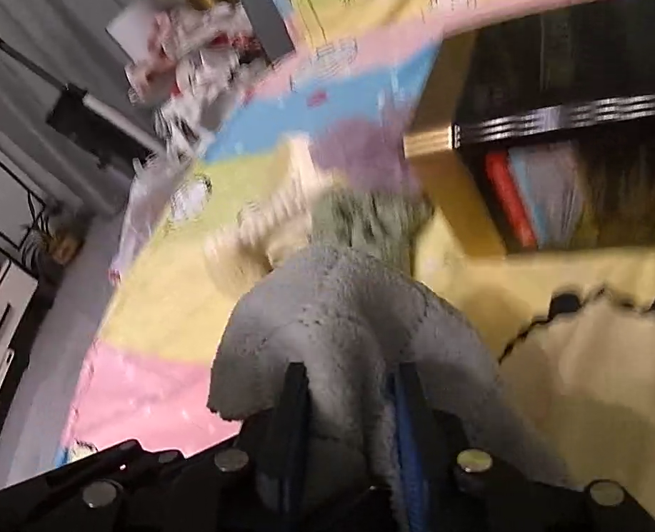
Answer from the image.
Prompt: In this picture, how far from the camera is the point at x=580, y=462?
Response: approx. 14.5 centimetres

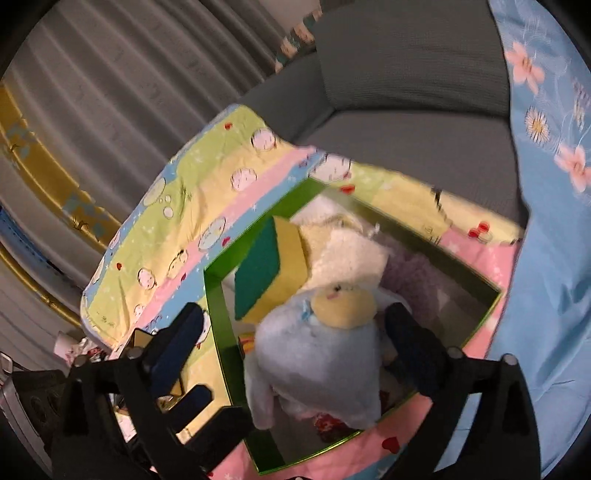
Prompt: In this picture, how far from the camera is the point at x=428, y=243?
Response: approx. 15.2 centimetres

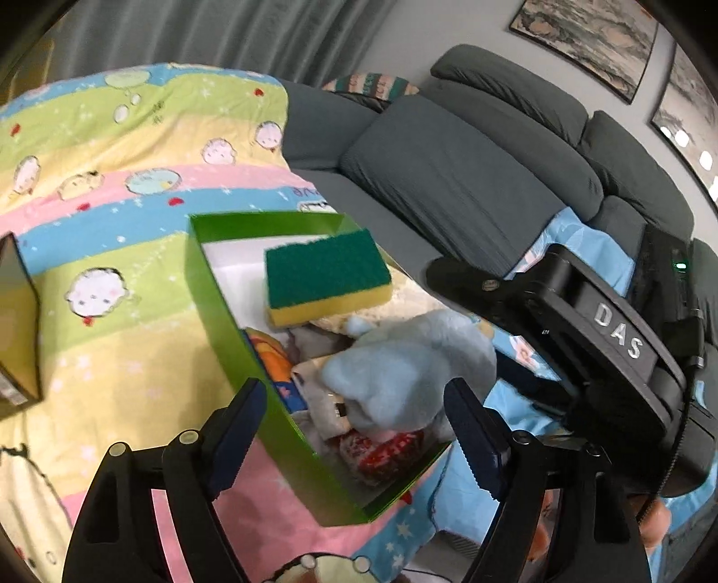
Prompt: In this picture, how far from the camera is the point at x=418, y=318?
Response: approx. 15.7 centimetres

